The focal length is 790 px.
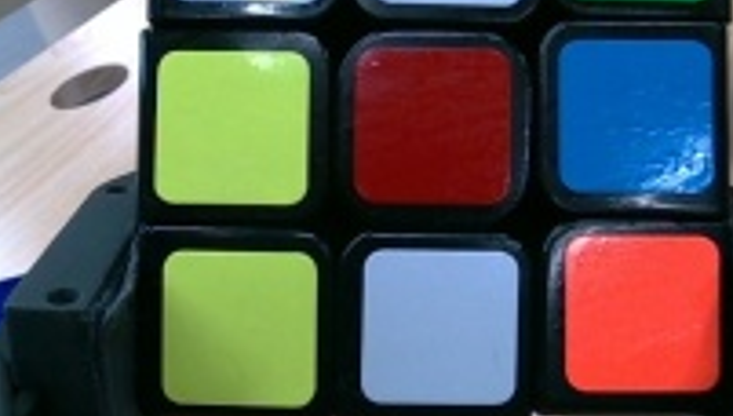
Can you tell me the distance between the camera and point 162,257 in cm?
8.0

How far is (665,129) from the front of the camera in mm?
83

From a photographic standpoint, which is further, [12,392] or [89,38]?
[89,38]

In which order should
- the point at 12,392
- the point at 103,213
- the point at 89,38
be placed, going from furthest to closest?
the point at 89,38 → the point at 103,213 → the point at 12,392

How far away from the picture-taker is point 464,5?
0.08 meters

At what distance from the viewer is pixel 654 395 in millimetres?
81

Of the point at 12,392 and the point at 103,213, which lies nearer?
the point at 12,392

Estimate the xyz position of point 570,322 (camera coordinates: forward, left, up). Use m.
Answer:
(0.081, -0.020, -0.012)

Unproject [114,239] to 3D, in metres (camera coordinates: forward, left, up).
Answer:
(0.084, 0.027, -0.003)

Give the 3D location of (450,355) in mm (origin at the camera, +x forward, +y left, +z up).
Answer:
(80, -8, -15)

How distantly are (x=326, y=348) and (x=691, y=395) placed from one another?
0.122 feet

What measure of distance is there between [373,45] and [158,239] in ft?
0.10

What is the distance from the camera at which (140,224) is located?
8.2 cm

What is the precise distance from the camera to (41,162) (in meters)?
0.40

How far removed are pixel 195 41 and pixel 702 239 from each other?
0.06 metres

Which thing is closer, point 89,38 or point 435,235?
point 435,235

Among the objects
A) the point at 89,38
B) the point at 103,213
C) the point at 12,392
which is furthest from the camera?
the point at 89,38

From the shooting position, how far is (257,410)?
8.1 cm

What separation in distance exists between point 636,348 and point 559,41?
0.105 feet

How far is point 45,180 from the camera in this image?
1.266 feet

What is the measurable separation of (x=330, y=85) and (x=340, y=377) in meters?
0.03

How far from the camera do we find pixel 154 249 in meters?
0.08
